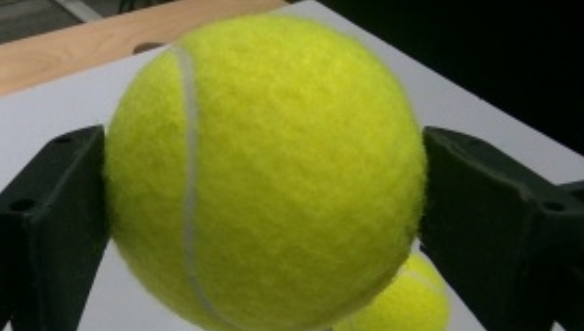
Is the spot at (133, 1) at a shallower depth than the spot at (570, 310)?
No
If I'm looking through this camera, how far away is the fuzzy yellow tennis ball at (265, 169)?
About 8.1 centimetres from the camera.
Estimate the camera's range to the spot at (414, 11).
116.4 centimetres or so.
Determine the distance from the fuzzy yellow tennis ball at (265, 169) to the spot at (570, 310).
Roughly 5.6 centimetres in a straight line.
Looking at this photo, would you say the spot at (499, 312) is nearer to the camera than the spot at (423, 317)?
Yes
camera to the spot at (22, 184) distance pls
Estimated at 7.7 centimetres.
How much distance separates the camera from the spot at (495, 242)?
It's about 8.9 centimetres away.
